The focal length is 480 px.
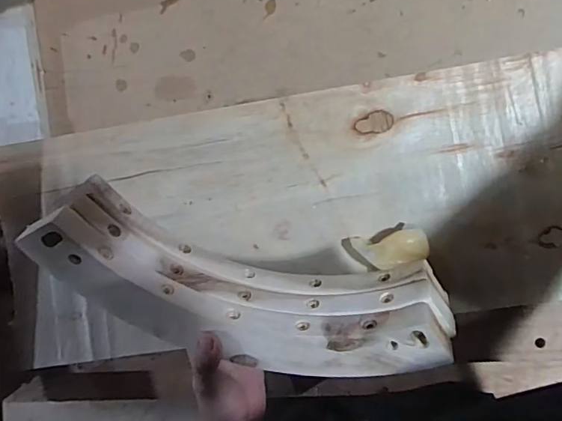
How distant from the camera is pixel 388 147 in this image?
0.483 meters

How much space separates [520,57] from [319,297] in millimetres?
322

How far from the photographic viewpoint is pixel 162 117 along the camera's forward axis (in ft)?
1.738

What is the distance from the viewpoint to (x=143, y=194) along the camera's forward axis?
1.661 feet

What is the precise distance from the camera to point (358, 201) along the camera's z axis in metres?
0.486

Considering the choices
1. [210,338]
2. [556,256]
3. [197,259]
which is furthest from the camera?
[556,256]

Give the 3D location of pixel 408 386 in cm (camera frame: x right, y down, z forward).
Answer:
(14.1, 19.3, 52.2)

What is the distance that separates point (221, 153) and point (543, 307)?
1.158ft

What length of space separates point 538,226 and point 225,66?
0.356 metres

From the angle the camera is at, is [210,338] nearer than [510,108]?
Yes

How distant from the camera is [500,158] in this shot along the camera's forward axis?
1.521ft

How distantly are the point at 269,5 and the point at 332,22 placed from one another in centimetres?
6.8

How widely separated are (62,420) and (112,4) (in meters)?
1.417

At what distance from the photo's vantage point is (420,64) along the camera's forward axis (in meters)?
0.492

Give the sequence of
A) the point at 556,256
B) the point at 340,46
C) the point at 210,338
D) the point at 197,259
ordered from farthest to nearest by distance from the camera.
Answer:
the point at 340,46, the point at 556,256, the point at 197,259, the point at 210,338

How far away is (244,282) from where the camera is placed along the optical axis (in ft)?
1.195

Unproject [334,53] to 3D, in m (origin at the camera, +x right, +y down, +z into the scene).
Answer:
(0.056, -0.163, 0.505)

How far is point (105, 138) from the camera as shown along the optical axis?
0.529 meters

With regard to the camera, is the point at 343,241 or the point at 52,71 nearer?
the point at 343,241

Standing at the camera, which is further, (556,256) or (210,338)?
(556,256)

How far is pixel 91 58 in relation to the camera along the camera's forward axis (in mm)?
542

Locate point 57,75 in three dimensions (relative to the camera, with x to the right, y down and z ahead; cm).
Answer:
(-24.3, -14.7, 54.4)

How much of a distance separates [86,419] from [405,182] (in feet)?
4.714
